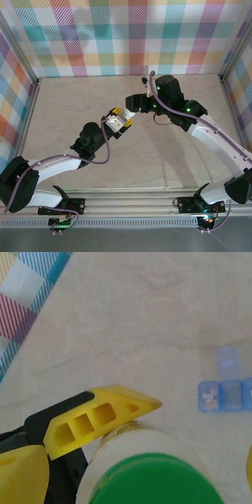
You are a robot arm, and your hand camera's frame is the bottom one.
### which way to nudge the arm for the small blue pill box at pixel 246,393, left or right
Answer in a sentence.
For alignment with the small blue pill box at pixel 246,393, the direction of travel is right.

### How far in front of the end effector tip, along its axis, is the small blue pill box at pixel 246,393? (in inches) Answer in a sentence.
The approach depth from the fingertips to the small blue pill box at pixel 246,393 is about 8.7 in.

